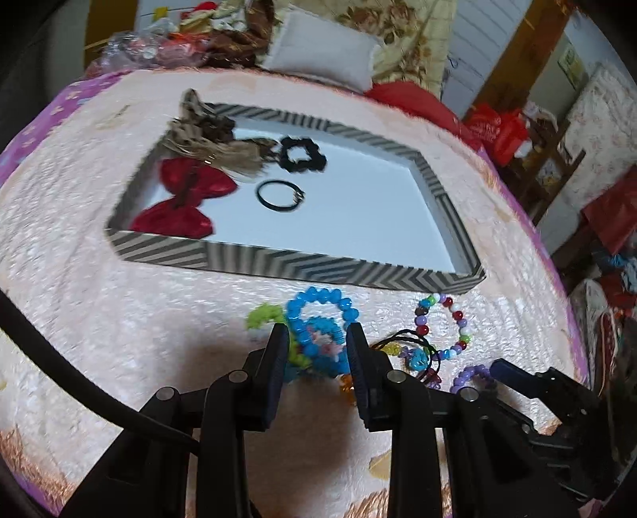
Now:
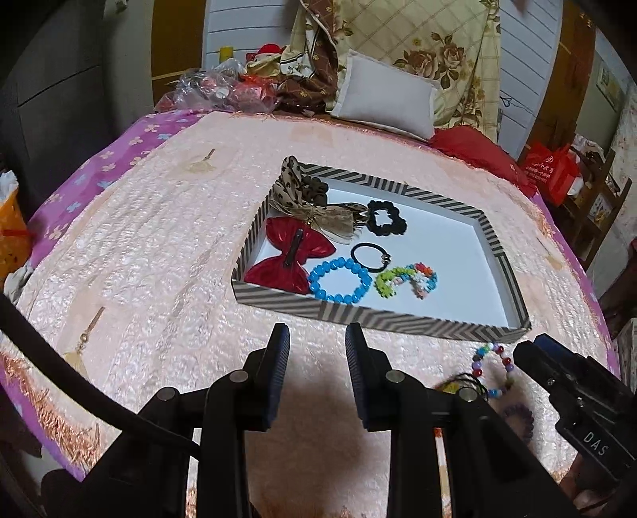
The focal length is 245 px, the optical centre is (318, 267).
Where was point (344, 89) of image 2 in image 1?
[278, 43]
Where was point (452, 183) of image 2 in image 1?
[387, 129]
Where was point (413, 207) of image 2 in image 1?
[337, 146]
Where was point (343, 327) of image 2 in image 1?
[242, 277]
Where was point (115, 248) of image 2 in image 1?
[20, 222]
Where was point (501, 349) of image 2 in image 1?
[449, 301]
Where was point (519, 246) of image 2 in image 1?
[463, 193]
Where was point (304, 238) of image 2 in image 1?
[200, 176]
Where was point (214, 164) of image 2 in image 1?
[125, 118]
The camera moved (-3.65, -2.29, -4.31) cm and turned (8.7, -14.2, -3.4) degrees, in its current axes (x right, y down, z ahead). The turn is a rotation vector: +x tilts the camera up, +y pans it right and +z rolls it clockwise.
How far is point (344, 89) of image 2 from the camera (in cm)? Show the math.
Match in image 1: (278, 43)
Lens distortion: too large to triangulate
Depth by eye: about 76.2 cm
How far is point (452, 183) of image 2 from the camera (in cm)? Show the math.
Match in image 1: (387, 129)
Lens distortion: too large to triangulate
Depth by eye: about 46.9 cm
